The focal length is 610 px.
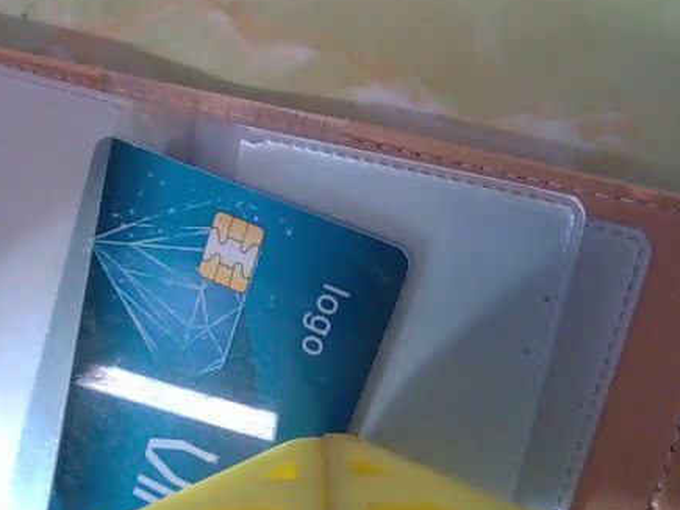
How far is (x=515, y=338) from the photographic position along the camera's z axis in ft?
0.297

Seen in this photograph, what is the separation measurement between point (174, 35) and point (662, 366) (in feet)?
0.308

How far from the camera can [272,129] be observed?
0.324 feet

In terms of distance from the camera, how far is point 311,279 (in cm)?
9.5

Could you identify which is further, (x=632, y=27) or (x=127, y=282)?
(x=127, y=282)

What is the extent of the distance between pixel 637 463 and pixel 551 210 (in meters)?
0.038

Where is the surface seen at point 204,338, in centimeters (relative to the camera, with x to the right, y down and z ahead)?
(-2.3, 1.4, 10.1)

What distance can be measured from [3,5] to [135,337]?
7.2cm

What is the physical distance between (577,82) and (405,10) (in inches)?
1.09

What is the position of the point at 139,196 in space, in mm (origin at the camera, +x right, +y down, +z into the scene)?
(-34, -10, 102)

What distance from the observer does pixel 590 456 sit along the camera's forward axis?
3.56 inches

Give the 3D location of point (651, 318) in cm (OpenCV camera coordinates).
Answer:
(4.3, 0.9, 8.6)

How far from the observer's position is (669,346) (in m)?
0.086

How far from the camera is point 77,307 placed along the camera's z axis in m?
0.111

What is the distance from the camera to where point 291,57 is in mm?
99

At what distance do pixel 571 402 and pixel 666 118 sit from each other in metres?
0.042

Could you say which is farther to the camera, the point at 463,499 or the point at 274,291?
the point at 274,291

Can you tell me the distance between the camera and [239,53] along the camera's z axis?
0.335 ft

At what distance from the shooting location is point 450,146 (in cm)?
9.2

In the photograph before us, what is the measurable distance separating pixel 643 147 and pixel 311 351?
0.057m

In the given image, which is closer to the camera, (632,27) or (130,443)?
(632,27)
